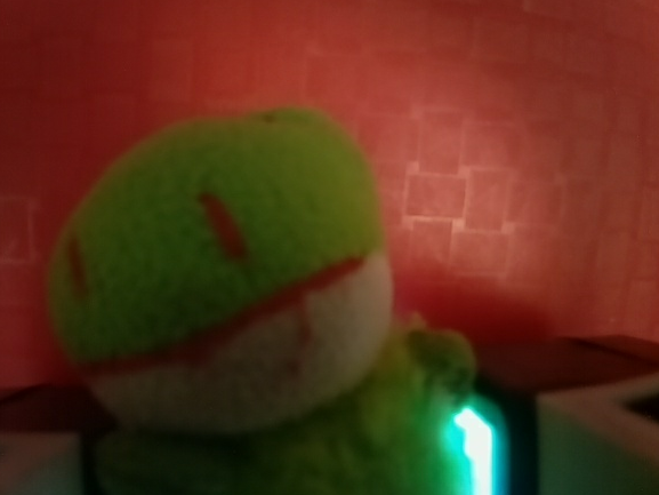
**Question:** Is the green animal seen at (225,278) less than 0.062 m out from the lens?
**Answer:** Yes

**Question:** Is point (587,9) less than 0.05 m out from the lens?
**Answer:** No

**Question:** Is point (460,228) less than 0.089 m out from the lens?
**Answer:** Yes

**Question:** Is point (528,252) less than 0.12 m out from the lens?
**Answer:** Yes

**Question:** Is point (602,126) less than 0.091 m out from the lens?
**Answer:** Yes

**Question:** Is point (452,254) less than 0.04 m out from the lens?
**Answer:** No

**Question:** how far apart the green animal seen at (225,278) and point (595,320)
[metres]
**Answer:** 0.071

